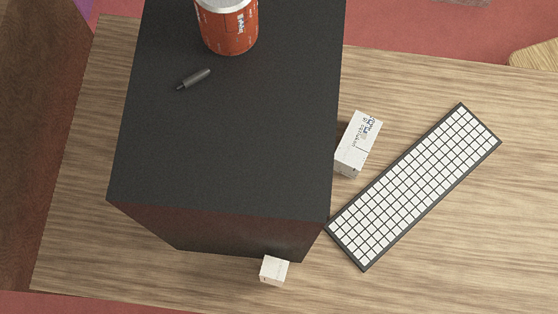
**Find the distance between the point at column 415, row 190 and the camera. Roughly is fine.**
Roughly 1167 mm

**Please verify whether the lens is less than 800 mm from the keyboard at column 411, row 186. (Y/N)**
N

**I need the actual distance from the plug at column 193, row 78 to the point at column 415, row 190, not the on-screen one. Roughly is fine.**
Roughly 659 mm

